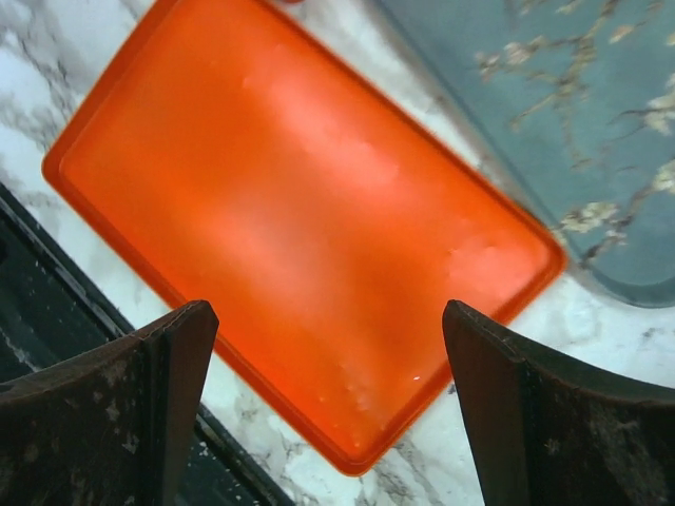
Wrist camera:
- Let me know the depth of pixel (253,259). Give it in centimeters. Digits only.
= 28.9
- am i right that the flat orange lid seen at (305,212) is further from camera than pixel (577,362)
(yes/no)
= yes
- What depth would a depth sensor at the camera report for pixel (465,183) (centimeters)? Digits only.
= 26.3
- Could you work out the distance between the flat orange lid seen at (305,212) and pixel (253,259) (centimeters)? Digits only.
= 5.0
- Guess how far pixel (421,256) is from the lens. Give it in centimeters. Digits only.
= 26.9
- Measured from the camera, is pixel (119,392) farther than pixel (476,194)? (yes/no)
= no
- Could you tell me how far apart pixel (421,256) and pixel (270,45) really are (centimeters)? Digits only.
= 17.8
